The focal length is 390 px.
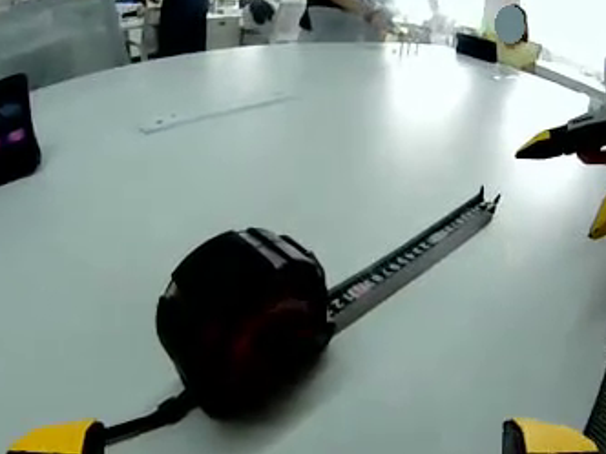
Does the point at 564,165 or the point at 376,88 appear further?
the point at 376,88

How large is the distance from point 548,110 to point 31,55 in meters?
1.558

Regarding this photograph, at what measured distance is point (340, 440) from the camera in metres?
0.182

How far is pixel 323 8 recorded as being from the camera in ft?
4.895

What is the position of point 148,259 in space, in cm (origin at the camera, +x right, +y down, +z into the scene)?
(-12.5, 2.5, 29.5)

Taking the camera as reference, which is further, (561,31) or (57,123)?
(561,31)

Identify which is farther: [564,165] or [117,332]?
[564,165]

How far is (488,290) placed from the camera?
0.283m

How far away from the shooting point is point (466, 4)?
434.0 cm

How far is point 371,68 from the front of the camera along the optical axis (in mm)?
1027

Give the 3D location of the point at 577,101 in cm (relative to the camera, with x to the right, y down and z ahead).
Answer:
(115.8, -55.7, 127.9)

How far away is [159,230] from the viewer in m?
0.328

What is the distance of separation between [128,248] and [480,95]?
3.151 ft

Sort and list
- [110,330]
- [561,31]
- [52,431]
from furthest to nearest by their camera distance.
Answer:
[561,31], [110,330], [52,431]

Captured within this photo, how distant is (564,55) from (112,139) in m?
5.023

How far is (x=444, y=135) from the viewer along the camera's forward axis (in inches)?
23.27

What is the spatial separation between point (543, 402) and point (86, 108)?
80.8 cm

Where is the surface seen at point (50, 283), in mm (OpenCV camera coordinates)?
(-204, 42, 261)

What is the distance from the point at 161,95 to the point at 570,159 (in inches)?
31.23

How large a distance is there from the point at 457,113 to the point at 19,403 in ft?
2.653

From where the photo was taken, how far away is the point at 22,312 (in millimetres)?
233

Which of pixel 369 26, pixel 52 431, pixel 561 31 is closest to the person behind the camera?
pixel 52 431

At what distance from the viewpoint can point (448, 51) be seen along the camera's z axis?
5.885 feet
